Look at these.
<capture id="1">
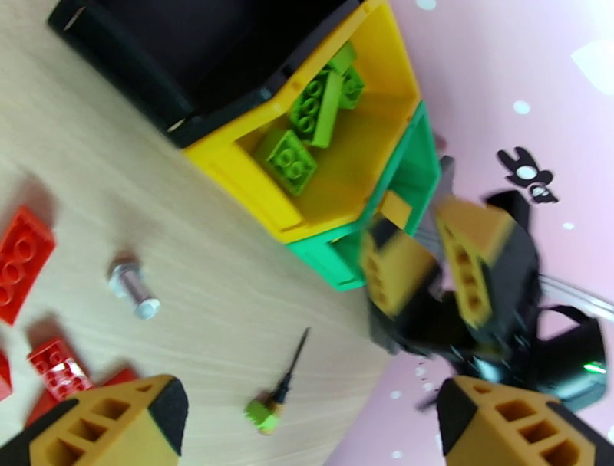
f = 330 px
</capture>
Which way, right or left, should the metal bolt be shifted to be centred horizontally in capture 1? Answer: right
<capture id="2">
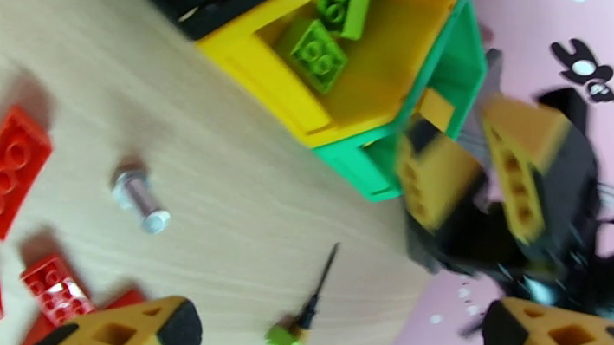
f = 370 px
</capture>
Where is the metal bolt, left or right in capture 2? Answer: left
